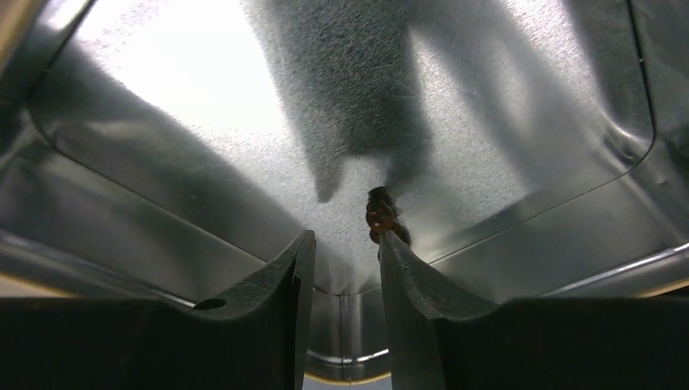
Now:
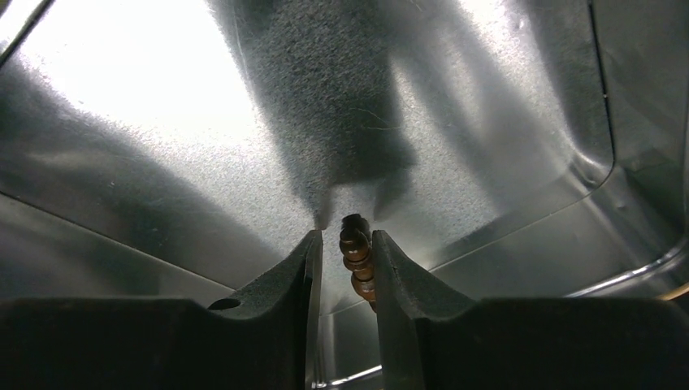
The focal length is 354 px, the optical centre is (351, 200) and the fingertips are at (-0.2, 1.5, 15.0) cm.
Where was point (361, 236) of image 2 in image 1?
[387, 208]
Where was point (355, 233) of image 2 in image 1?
[381, 205]
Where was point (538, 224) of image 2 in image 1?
[571, 204]
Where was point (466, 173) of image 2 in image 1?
[493, 145]
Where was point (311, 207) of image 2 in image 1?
[339, 178]
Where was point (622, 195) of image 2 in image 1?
[664, 170]
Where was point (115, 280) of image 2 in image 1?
[160, 243]
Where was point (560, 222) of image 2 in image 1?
[595, 201]
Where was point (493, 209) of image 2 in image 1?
[522, 185]
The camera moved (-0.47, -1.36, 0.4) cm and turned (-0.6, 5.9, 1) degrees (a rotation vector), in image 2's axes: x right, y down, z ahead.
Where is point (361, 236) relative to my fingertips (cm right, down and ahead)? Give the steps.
Same point in image 1: (387, 208)
Lens distortion: small
Without the rotation = (387, 208) rotated by (0.6, -5.9, -1) degrees = (351, 204)
Shift in y = 204 − 236 = -32 px
Pixels from centre = 204 − 200 = 4 px
Depth = (focal length × move down − pixels from centre × move ahead) / shift = (354 × (-1.36) − 4 × 0.4) / (-32) = (-481.44 − 1.6) / (-32) = -483.04 / (-32) = 15.1 cm
Right of the camera = (x − centre x) × depth / focal length = (361 − 351) × 15.1 / 354 = 0.4 cm
Down from the camera = (y − centre y) × depth / focal length = (236 − 200) × 15.1 / 354 = 1.5 cm
From the fingertips = (right, down, depth) − fingertips = (0.4, 1.5, 15.1) − (-0.2, 1.5, 15.0) = (0.6, 0.0, 0.1) cm
Between the fingers? yes
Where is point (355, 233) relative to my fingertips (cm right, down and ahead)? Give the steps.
Same point in image 1: (381, 205)
Lens distortion: small
Without the rotation = (381, 205) rotated by (0.6, -5.9, -1) degrees = (345, 201)
Shift in y = 201 − 233 = -32 px
Pixels from centre = 201 − 200 = 1 px
Depth = (focal length × move down − pixels from centre × move ahead) / shift = (354 × (-1.36) − 1 × 0.4) / (-32) = (-481.44 − 0.4) / (-32) = -481.84 / (-32) = 15.1 cm
Right of the camera = (x − centre x) × depth / focal length = (355 − 351) × 15.1 / 354 = 0.2 cm
Down from the camera = (y − centre y) × depth / focal length = (233 − 200) × 15.1 / 354 = 1.4 cm
From the fingertips = (right, down, depth) − fingertips = (0.2, 1.4, 15.1) − (-0.2, 1.5, 15.0) = (0.4, -0.1, 0.1) cm
Between the fingers? yes
